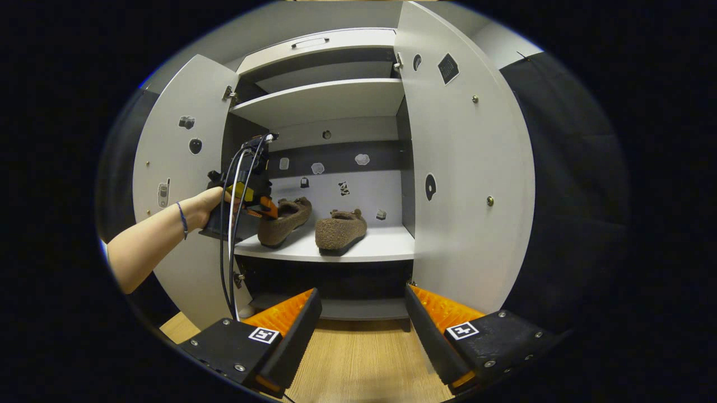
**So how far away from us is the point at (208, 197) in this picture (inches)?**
9.7in

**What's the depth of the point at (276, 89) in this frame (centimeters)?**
54.4cm

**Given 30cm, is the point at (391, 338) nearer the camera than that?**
no

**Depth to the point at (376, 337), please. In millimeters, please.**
426mm

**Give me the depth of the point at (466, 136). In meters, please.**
0.147m

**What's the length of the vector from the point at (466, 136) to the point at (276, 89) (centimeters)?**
77.7cm

